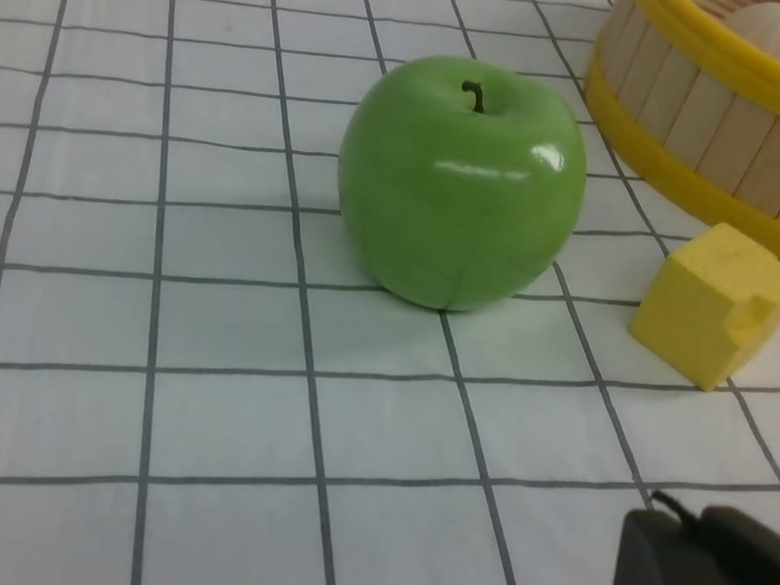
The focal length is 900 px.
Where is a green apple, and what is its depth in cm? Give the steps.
Pixel: (462, 151)
Opposite edges: (434, 308), (483, 63)
Size in pixels = sqrt((483 - 434)**2 + (308 - 63)**2) = 250 px
Real size ~ 7.7 cm
Distance from the camera = focal length * real size / size in pixels = 900 * 7.7 / 250 = 27.7 cm
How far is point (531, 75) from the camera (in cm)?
43.0
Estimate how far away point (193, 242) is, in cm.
30.7
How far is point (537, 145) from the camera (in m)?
0.26
